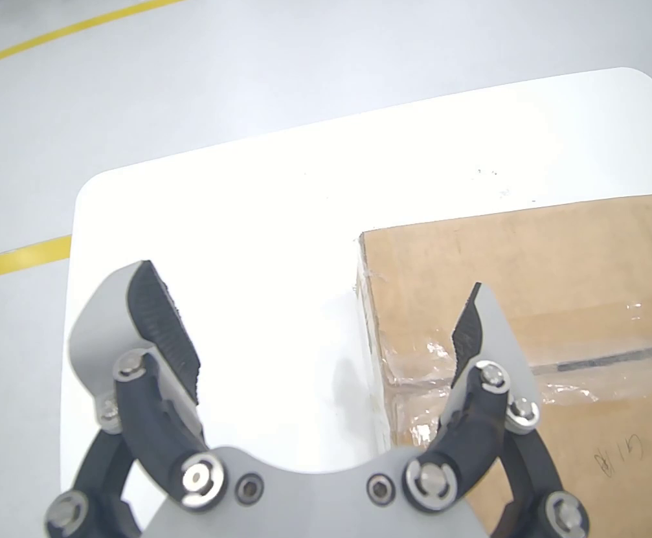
Prompt: From where this photo was taken, how far away is the spot at (537, 340)? Answer in centimetres.
Response: 21cm

Prompt: Report the depth value at the spot at (158, 19). Answer in centimetres.
Response: 158cm

Prompt: What's nearer the camera in this picture, the spot at (342, 385) or the spot at (571, 316)?
Response: the spot at (571, 316)

Prompt: Give me the depth of the spot at (395, 202). Answer in centimetres.
Response: 44cm

